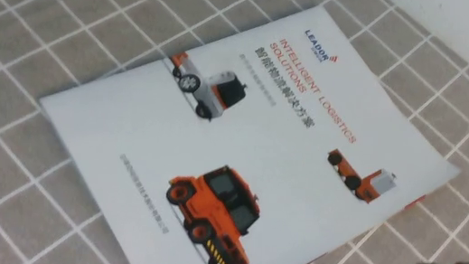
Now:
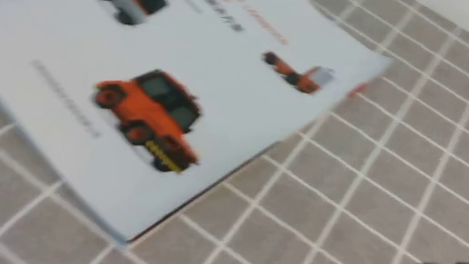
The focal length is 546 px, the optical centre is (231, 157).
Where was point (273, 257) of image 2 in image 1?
out of view
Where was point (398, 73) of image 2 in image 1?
[466, 183]
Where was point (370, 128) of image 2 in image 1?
[422, 243]
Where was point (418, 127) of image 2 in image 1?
out of view
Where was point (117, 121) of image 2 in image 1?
[184, 218]
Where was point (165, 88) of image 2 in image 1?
[230, 186]
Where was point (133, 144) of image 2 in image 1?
[195, 242]
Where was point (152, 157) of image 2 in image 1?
[208, 258]
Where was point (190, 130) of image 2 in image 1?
[247, 232]
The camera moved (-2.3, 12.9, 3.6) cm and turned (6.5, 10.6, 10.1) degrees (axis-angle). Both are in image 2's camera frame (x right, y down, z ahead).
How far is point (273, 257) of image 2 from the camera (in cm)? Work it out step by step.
In image 1: out of view, so can't triangulate
Estimated depth ≈ 33.6 cm
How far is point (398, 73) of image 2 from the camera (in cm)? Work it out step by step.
In image 1: (466, 183)
Lens distortion: small
Corrected for the turn = (466, 183) rotated by (-6.5, -10.6, -10.1) degrees = (362, 211)
Shift in y = 211 − 73 = 138 px
Pixels from centre = 211 − 157 = 54 px
Depth = (focal length × move down − pixels from centre × move ahead) ÷ shift = (546 × 12.9 − 54 × 3.6) ÷ 138 = (7043.4 − 194.4) ÷ 138 = 6849 ÷ 138 = 49.6 cm
